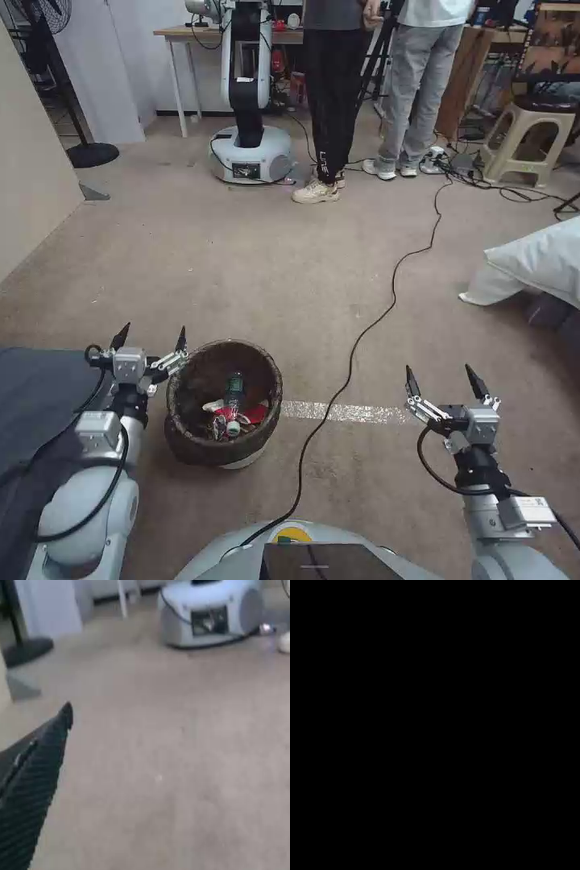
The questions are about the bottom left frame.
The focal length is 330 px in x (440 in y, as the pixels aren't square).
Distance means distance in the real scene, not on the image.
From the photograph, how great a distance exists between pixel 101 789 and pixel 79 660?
1062 millimetres

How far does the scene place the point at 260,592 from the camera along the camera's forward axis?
1582mm

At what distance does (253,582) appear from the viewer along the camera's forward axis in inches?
60.95

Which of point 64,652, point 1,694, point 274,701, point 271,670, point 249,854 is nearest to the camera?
point 249,854

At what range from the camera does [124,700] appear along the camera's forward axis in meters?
1.369

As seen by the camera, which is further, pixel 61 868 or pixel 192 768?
pixel 192 768

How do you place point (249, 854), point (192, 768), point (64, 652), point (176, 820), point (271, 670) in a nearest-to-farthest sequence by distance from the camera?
1. point (249, 854)
2. point (176, 820)
3. point (192, 768)
4. point (271, 670)
5. point (64, 652)

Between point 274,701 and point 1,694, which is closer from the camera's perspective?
point 274,701

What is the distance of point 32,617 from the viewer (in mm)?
2322

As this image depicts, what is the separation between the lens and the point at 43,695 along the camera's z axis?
1601 mm

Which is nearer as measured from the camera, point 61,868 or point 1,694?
point 61,868

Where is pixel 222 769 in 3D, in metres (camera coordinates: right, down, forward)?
(0.213, 0.090, 0.889)

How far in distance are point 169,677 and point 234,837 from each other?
2.726 ft

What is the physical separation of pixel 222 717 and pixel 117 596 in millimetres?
2103

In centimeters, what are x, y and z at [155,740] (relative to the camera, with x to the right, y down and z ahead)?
(3.7, 3.7, 107.6)

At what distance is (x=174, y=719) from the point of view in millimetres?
1149

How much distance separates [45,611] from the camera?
91.36 inches

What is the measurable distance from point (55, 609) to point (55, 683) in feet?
2.620

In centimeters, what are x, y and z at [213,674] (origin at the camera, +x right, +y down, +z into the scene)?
(29.0, -15.9, 137.1)

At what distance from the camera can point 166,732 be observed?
110.6 cm

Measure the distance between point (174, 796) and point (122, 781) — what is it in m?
0.171

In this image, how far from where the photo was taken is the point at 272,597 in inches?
78.88

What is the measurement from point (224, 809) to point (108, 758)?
16.55 inches
